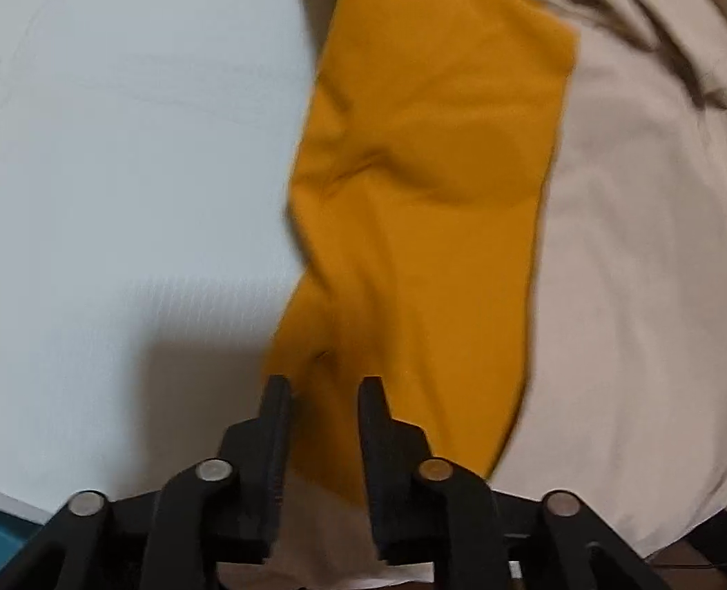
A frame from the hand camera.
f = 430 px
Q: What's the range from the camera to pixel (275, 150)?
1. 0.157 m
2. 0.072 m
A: 1
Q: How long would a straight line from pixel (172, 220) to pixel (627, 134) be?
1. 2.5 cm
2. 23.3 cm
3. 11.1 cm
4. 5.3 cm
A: 2
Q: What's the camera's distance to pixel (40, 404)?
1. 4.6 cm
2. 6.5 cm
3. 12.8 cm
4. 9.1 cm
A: 3
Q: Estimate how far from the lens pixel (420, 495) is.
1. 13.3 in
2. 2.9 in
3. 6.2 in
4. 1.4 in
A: 2
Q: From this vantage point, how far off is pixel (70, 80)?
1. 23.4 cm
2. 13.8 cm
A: 2
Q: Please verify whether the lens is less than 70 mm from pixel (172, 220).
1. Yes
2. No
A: 2
